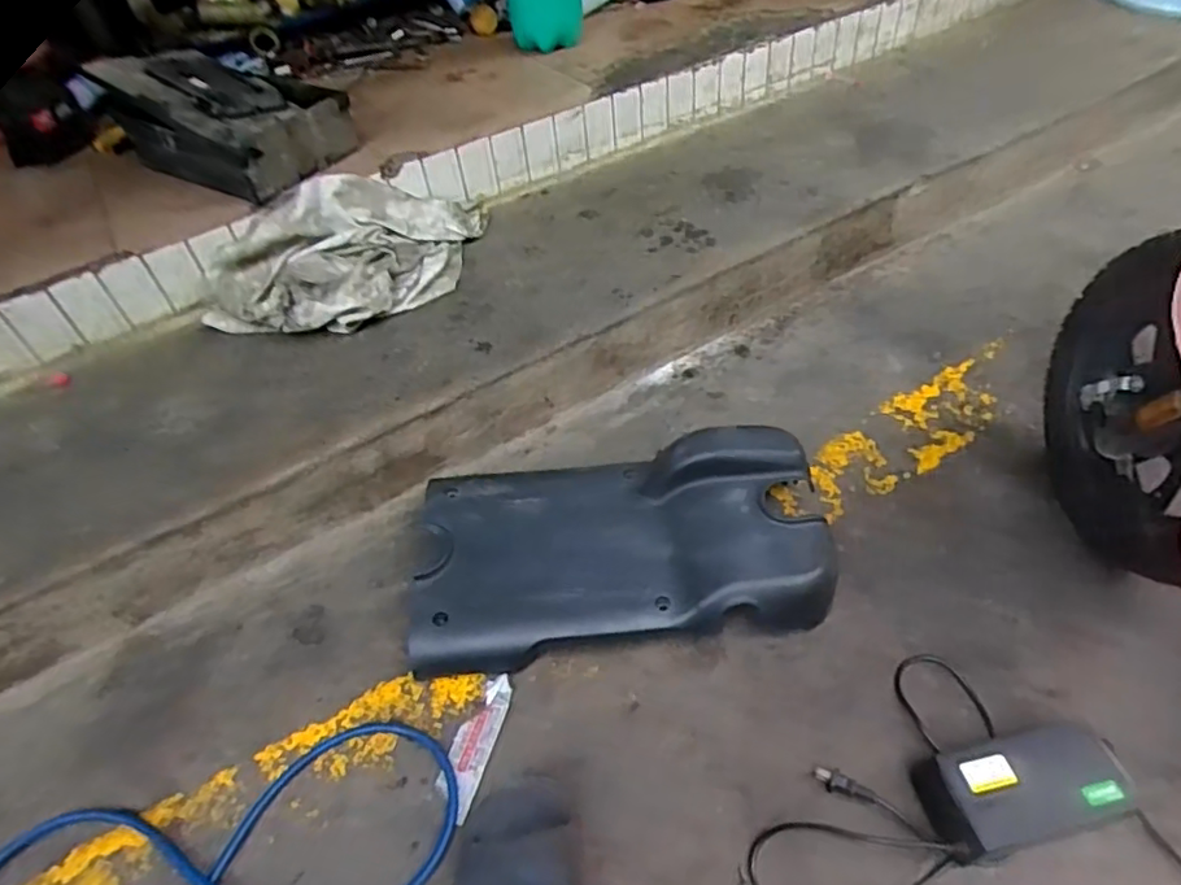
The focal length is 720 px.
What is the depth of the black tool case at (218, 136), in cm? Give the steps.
Edge pixels: (80, 70), (357, 147)
True size ~ 41.7 cm
Size in the image = sqrt((357 - 80)**2 + (147 - 70)**2) = 288 px
Depth = focal length * true size / size in the image = 720 * 41.7 / 288 = 104.3 cm
